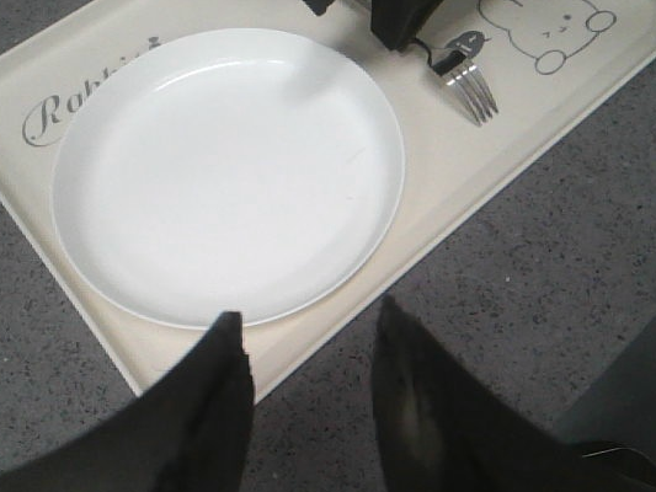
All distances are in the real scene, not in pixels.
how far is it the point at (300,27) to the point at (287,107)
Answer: 2.6 inches
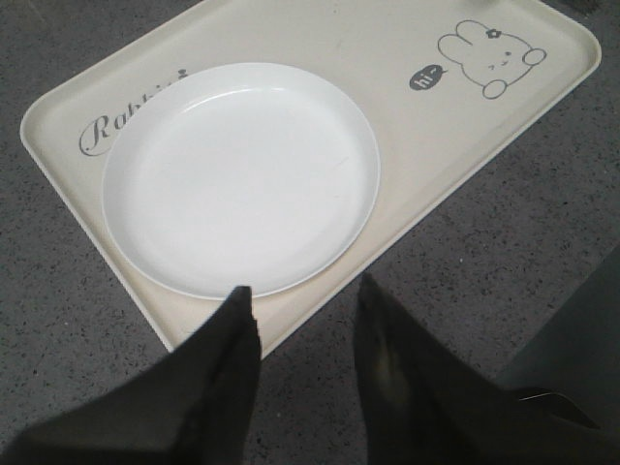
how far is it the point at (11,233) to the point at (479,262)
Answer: 12.3 inches
